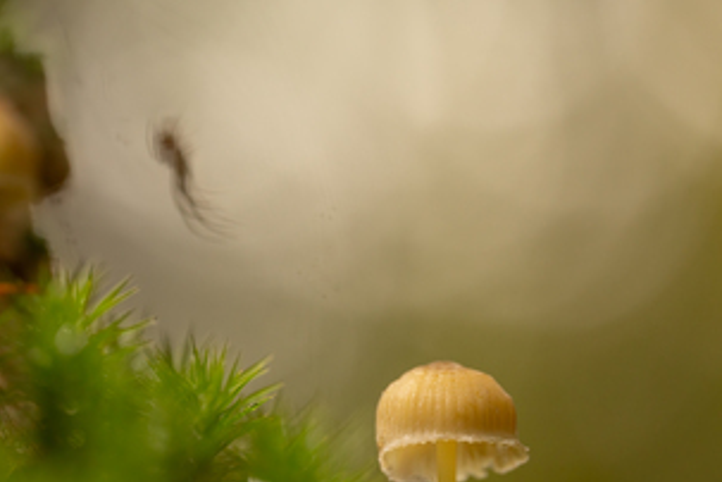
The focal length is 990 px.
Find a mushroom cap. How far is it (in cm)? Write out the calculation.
Position in the image: (446, 421)
Opposite edges: (375, 423), (513, 425)
Size in the image = √((513 - 375)² + (425 - 423)²) = 138 px
Actual size ≈ 1.1 cm
Depth = focal length · actual size / size in the image = 990 · 1.1 / 138 = 7.9 cm
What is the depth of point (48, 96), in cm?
9.0
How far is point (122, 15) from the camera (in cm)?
9.5
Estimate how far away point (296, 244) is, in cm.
8.7
